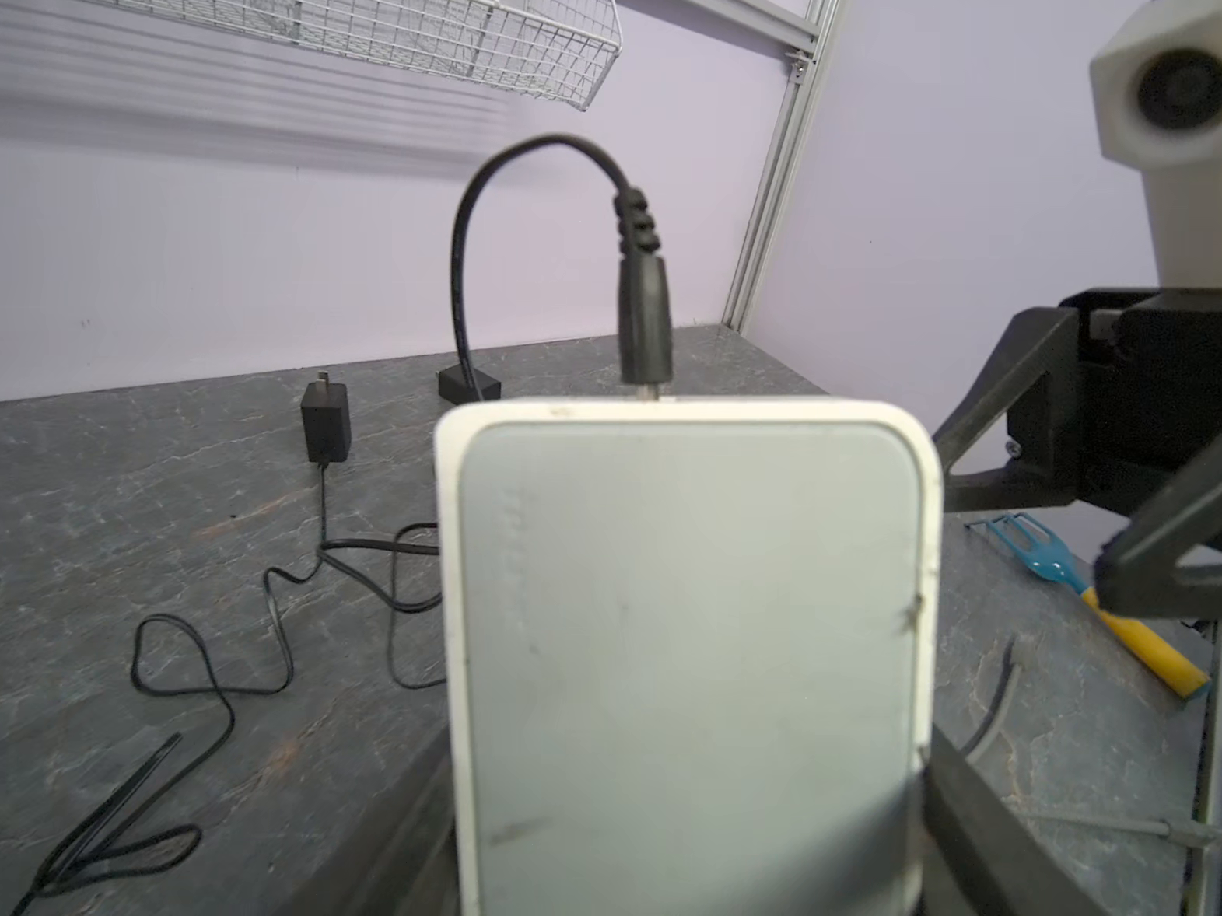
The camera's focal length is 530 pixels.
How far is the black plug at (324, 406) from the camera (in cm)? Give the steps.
Real span ~ 6.7 cm
Edge pixels: (321, 372), (331, 462)
Apparent span = sqrt((331 - 321)**2 + (462 - 372)**2) = 91 px
Depth = focal length * real span / apparent span = 530 * 6.7 / 91 = 39.0 cm
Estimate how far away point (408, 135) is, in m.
0.506
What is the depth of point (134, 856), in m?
0.215
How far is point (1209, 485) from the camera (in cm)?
10.8
